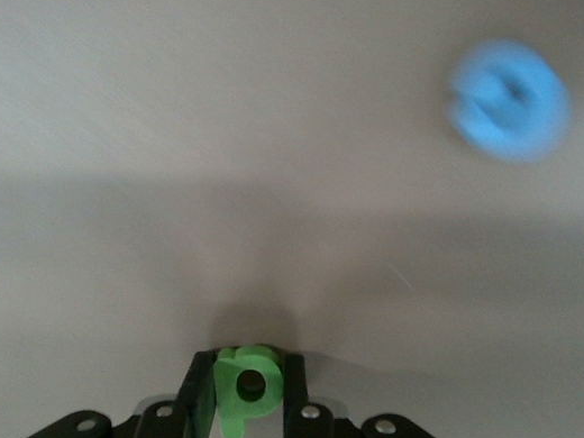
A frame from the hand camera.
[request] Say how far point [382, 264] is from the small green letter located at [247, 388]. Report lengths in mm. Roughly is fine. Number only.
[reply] 65
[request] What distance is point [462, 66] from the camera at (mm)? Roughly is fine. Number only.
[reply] 147
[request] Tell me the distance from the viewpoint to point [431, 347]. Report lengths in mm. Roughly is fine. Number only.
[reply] 157
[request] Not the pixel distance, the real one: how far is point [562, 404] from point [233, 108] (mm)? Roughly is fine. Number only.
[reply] 159
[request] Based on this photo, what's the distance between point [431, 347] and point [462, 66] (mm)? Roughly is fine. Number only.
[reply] 97
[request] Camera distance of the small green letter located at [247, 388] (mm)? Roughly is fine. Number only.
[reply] 154
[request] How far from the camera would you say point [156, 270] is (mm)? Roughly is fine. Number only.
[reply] 153
